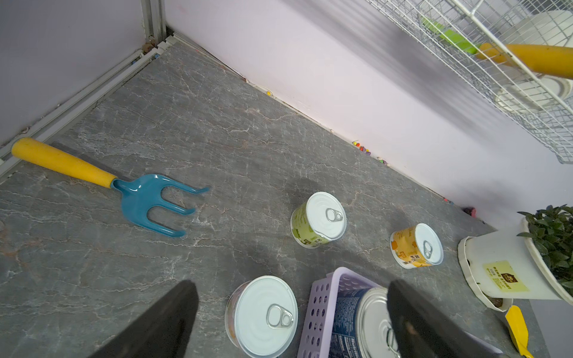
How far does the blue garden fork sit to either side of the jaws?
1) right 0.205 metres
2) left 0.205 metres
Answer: 2)
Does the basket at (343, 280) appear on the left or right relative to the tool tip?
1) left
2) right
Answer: 2)
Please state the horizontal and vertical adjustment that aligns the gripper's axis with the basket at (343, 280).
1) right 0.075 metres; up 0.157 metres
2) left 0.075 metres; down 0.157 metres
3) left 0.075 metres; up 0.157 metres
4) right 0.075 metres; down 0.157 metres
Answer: 4)
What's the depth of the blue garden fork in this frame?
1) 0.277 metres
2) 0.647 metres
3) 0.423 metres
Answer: 1)
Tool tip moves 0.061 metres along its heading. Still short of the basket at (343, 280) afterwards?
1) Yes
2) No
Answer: 1)
